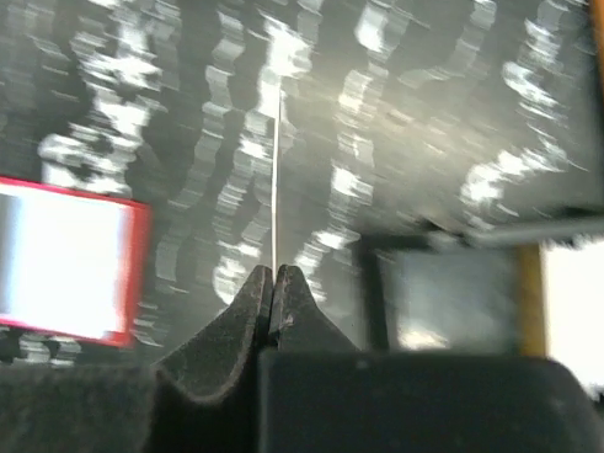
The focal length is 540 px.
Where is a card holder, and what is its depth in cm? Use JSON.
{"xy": [27, 251], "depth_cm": 36.7}
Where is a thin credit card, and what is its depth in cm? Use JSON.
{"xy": [276, 171], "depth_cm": 35.8}
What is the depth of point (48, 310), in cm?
37.0
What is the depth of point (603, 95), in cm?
33.9
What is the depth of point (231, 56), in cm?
35.3
